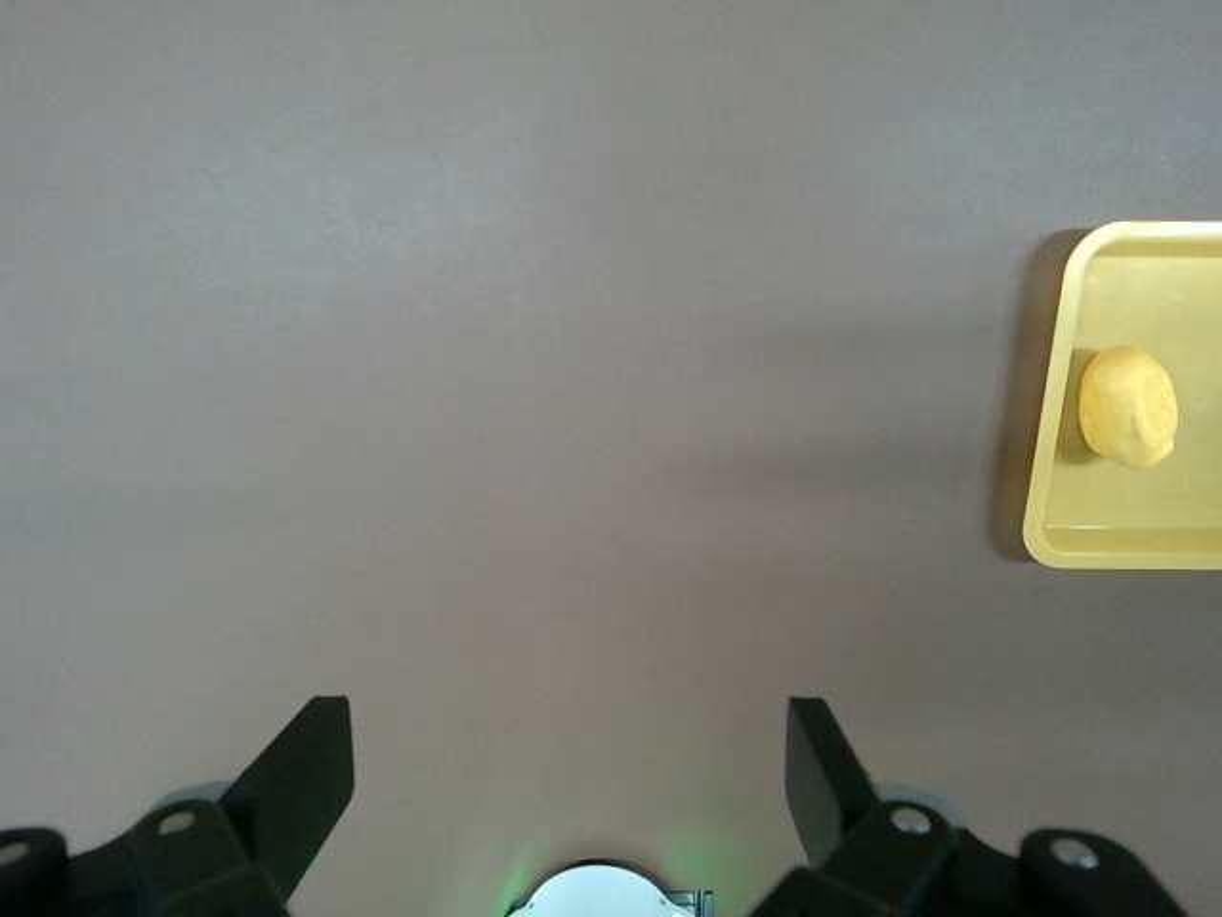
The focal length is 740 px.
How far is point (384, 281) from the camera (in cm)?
55.9
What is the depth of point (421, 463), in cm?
59.6
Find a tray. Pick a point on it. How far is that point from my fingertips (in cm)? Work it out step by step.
Where the fingertips would meet: at (570, 746), depth ≈ 16.4 cm
Tray: at (1142, 281), depth ≈ 54.1 cm
Forward = object depth - fingertip depth = 54.1 - 16.4 = 37.7 cm
Right of the fingertips ≈ 39.8 cm
Down from the fingertips ≈ -19.9 cm
Straight-line distance = √(forward² + right² + down²) = √(37.7² + 39.8² + (-19.9)²) = 58.3 cm
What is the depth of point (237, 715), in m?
0.666
